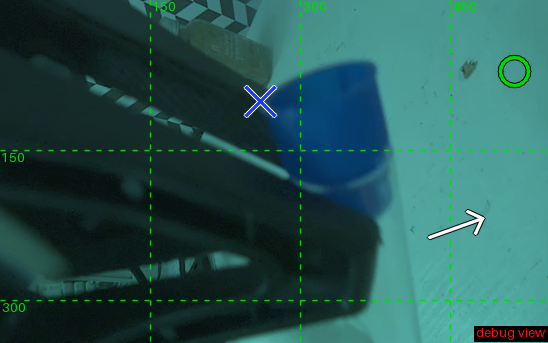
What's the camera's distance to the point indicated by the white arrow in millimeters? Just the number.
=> 204
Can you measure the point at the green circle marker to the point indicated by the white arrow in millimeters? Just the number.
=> 72
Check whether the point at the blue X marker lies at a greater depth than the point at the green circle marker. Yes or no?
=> no
